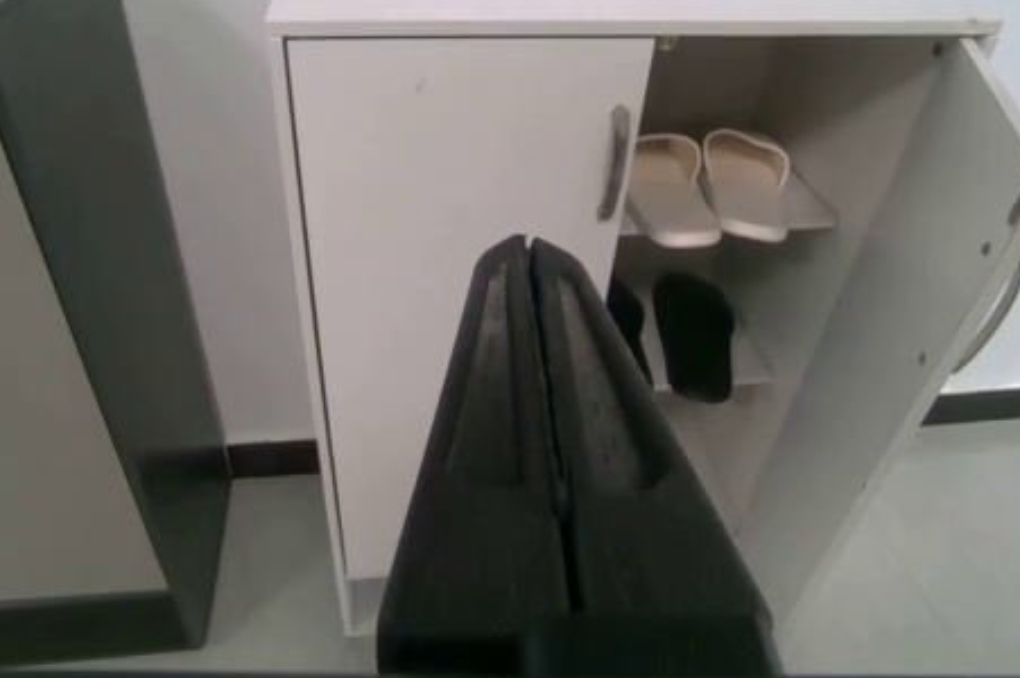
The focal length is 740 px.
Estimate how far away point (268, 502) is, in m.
1.140
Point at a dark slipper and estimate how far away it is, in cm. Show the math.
Pixel: (693, 310)
Edges: (661, 337), (731, 337)
Span in pixels = 731 - 661 = 70 px
Actual span ≈ 8.2 cm
Distance = focal length * actual span / span in pixels = 740 * 8.2 / 70 = 86.7 cm
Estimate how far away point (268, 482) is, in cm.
116.2
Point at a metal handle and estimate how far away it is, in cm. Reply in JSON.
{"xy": [618, 114], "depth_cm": 57.9}
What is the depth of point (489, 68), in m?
0.538
